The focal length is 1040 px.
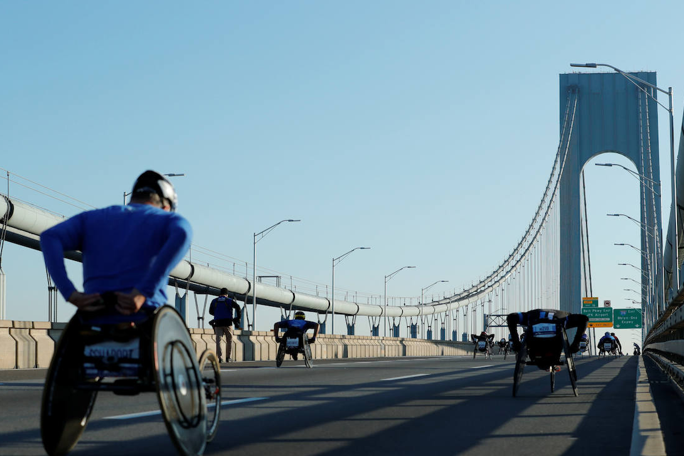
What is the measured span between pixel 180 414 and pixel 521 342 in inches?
306

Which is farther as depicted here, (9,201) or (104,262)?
(9,201)

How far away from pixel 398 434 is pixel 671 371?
7.90m

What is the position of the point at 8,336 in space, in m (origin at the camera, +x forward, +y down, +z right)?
(20.20, 2.08, -6.40)

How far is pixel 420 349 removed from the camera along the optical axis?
224 feet

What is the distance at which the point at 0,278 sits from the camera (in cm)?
3792

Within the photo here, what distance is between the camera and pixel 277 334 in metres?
20.8

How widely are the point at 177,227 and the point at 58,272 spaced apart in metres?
0.57

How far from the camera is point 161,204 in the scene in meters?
5.11

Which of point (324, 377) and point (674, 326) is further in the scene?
point (324, 377)

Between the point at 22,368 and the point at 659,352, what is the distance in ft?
41.9

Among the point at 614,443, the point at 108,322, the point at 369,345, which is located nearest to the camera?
the point at 108,322

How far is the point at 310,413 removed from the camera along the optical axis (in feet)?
26.8

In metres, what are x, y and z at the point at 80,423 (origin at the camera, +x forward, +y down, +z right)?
(5.10, 0.95, -1.27)

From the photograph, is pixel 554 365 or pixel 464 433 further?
pixel 554 365

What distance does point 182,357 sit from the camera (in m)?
4.93

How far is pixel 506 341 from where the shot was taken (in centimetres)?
3380

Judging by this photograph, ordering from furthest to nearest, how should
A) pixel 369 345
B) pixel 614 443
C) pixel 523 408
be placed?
pixel 369 345 → pixel 523 408 → pixel 614 443

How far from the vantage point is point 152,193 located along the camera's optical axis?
507 centimetres

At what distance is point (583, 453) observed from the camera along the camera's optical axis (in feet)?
18.2

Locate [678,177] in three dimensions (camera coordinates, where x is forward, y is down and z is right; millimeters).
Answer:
(42694, -2095, 13877)

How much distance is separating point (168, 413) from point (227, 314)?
18037 millimetres

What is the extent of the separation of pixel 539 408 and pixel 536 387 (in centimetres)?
407
